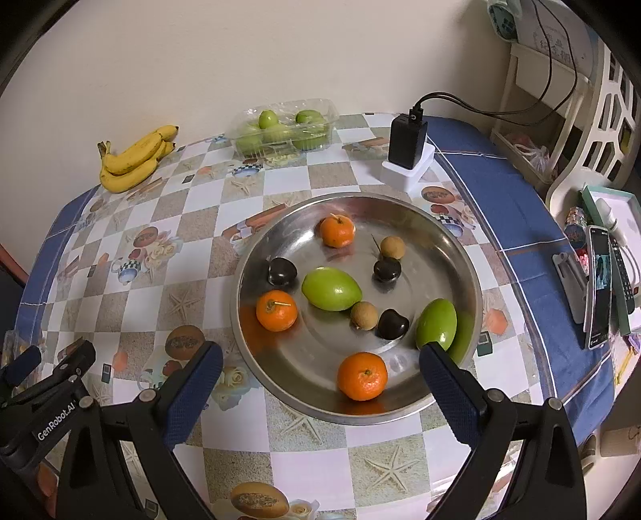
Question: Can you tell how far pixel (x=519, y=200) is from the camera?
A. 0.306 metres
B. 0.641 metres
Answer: A

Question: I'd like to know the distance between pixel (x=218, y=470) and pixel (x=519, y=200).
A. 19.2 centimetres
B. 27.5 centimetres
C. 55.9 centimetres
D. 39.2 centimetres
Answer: C

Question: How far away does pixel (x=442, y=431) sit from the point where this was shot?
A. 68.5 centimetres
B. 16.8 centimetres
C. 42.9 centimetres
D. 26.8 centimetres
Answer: B

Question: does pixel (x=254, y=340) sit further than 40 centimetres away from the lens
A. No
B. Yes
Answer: A

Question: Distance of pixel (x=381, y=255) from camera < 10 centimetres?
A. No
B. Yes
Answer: A

